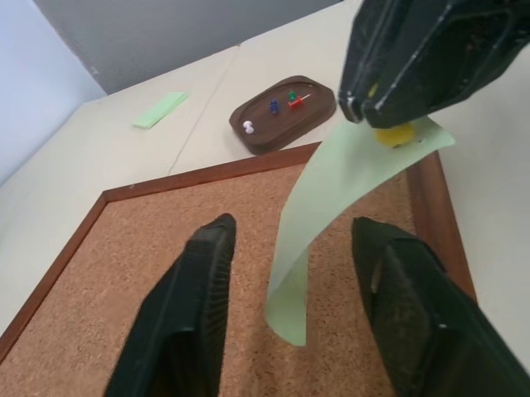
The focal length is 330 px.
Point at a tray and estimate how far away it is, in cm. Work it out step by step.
Position in the image: (286, 114)
Endpoints: (240, 139), (325, 87)
Size in pixels = √((325 - 240)² + (139 - 87)²) = 100 px
Physical size ≈ 9.0 cm
Depth = focal length × physical size / size in pixels = 330 × 9.0 / 100 = 29.7 cm
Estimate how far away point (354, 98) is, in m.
0.066
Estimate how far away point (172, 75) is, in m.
0.585
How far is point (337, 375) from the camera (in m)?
0.125
